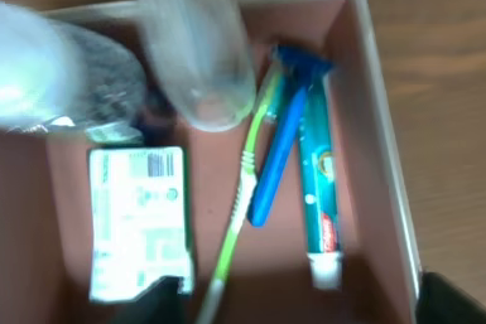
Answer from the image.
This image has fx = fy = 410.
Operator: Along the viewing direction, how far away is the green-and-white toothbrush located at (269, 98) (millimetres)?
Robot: Looking through the camera, the green-and-white toothbrush located at (269, 98) is about 264 millimetres away.
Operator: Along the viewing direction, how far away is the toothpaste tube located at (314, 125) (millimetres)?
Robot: Looking through the camera, the toothpaste tube located at (314, 125) is about 258 millimetres away.
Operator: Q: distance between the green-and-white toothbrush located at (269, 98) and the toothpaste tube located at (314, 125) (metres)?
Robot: Measured in 3D, the distance from the green-and-white toothbrush located at (269, 98) to the toothpaste tube located at (314, 125) is 0.034 metres.
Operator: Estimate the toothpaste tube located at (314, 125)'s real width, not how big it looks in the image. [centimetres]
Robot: A gripper closing on the toothpaste tube located at (314, 125) needs an opening of about 2.0 centimetres.
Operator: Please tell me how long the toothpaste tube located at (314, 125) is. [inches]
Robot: The estimated length of the toothpaste tube located at (314, 125) is 5.0 inches.
